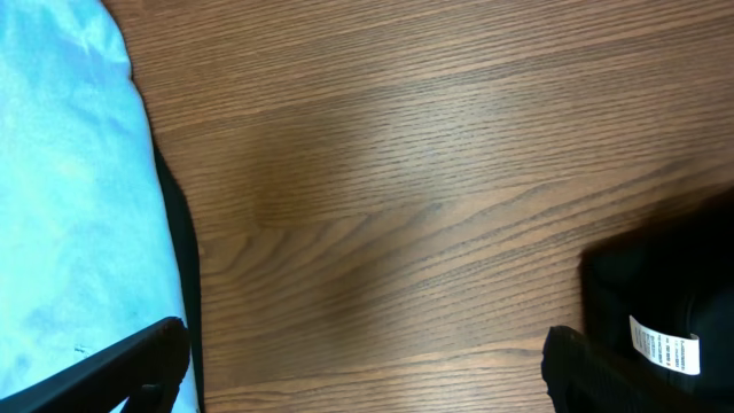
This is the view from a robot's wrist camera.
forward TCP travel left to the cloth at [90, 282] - 0.151 meters
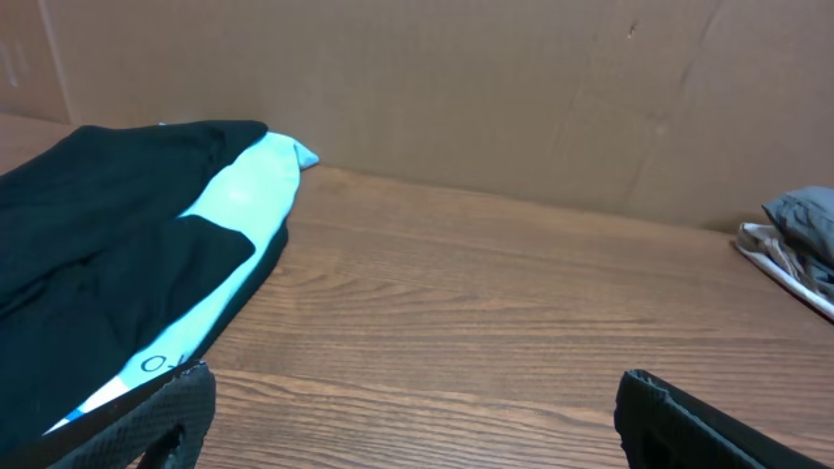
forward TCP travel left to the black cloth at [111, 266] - 0.183 meters
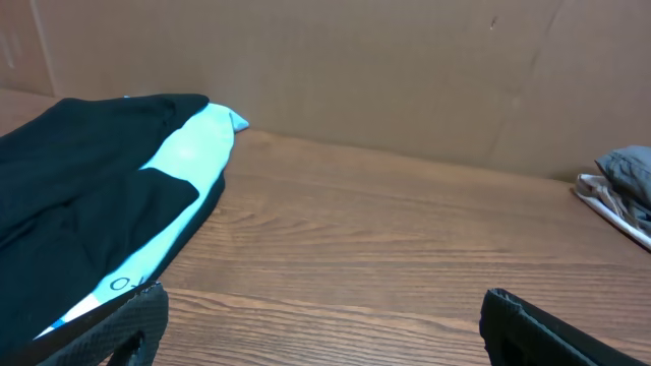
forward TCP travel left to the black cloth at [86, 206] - 0.184 meters
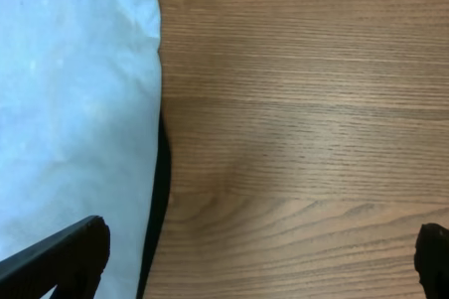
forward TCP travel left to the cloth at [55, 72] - 0.187 meters
